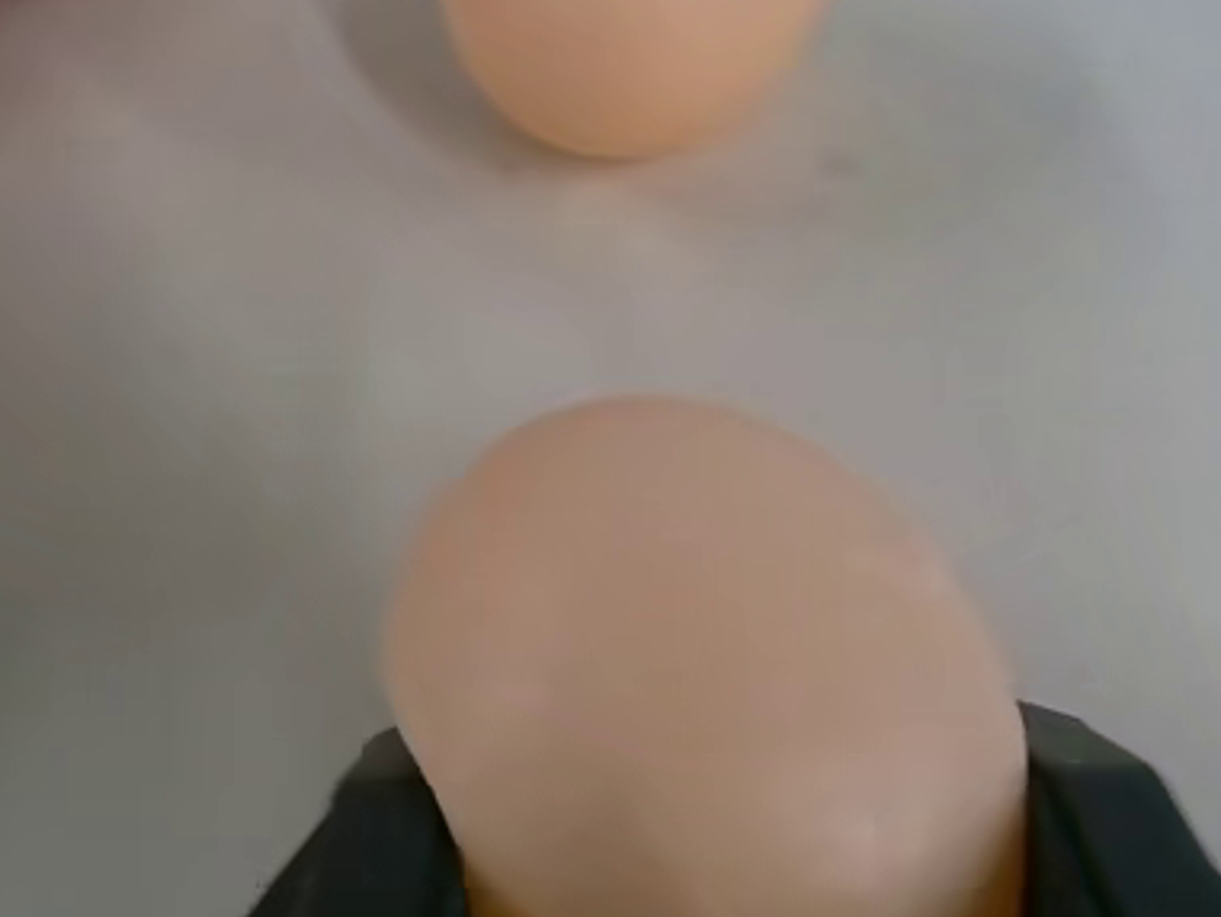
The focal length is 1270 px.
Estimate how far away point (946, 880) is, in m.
0.071
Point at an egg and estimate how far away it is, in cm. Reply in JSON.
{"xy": [716, 745], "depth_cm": 6.9}
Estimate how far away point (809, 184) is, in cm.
14.4
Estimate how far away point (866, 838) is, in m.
0.069
